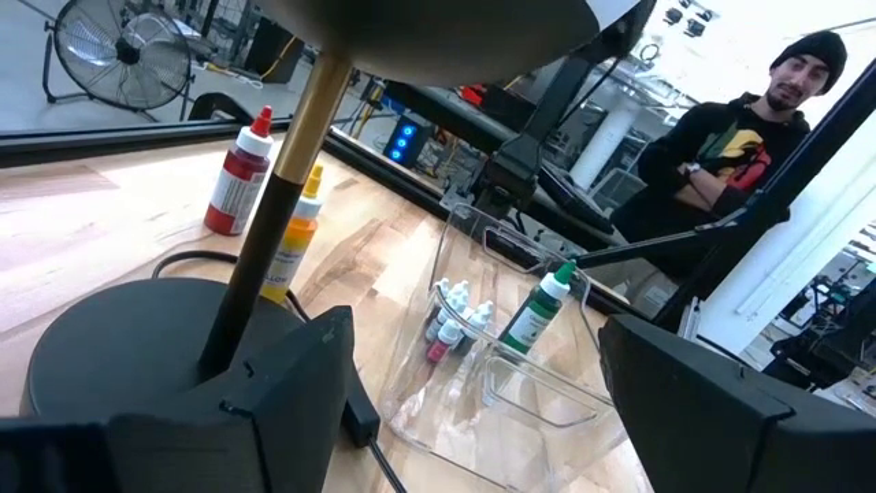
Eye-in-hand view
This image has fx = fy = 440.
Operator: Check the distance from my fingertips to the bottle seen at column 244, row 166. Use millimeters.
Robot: 350 millimeters
